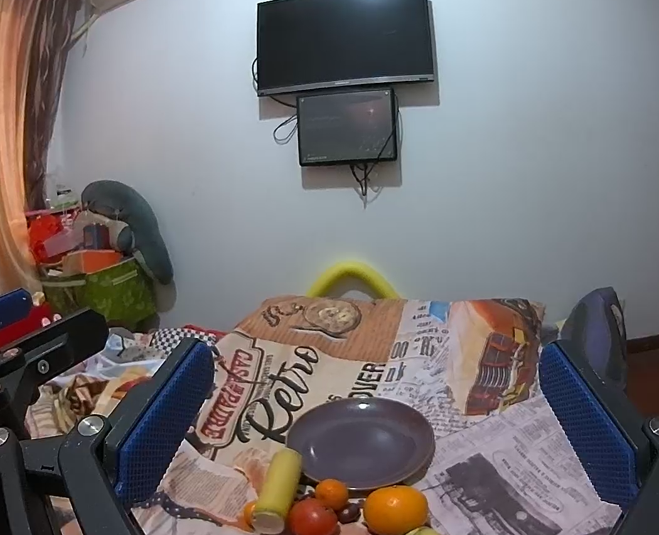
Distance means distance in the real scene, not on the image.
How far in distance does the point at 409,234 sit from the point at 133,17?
1845mm

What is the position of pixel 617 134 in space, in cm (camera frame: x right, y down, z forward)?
(122.9, -55.8, 126.2)

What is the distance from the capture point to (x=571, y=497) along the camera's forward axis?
1.061ft

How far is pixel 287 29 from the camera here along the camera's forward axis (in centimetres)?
139.1

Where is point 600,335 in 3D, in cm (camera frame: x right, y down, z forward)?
(105.7, 29.7, 125.2)

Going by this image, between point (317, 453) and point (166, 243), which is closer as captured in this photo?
point (317, 453)

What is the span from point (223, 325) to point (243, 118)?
97.8 cm

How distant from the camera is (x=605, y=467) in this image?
0.066 m

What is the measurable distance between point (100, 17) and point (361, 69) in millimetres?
1644

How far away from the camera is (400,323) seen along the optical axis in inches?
33.08

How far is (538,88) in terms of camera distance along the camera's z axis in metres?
1.301

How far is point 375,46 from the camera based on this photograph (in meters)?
1.343

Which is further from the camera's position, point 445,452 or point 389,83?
point 389,83

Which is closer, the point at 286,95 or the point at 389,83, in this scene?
the point at 389,83

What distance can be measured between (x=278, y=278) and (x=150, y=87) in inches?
45.38

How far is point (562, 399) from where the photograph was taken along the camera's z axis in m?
0.094

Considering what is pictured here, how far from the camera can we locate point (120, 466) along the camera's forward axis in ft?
0.231

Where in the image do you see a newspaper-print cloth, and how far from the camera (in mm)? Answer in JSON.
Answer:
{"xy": [511, 455], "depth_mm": 423}
